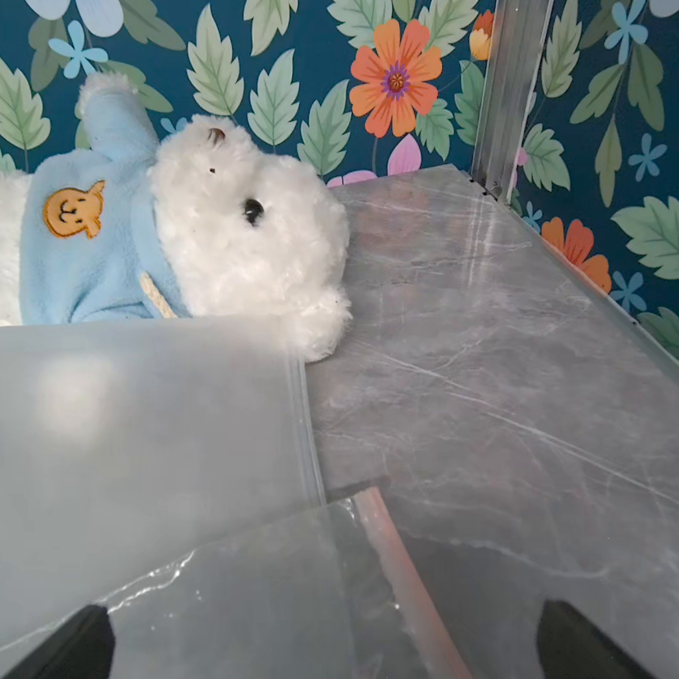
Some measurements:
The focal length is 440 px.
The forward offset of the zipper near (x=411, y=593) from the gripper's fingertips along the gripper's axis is 0.060 meters.
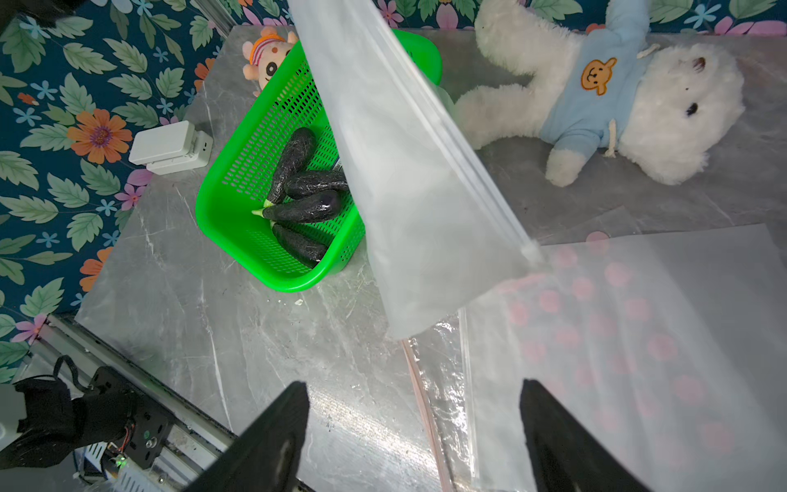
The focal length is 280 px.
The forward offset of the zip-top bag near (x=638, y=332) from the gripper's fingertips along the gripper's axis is 0.171 meters.
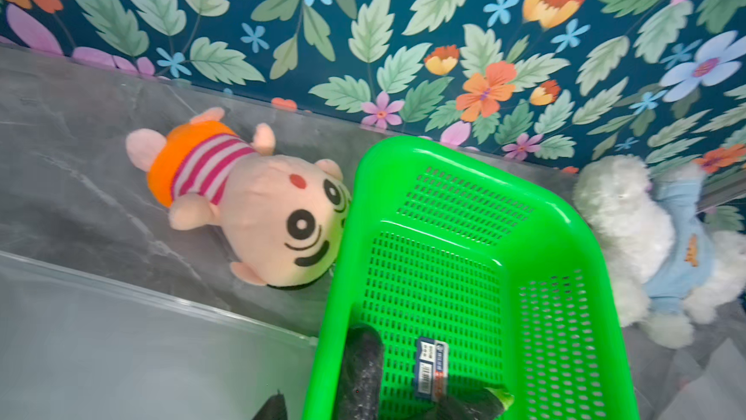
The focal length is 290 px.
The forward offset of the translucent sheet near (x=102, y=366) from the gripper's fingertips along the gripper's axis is 0.094 meters.
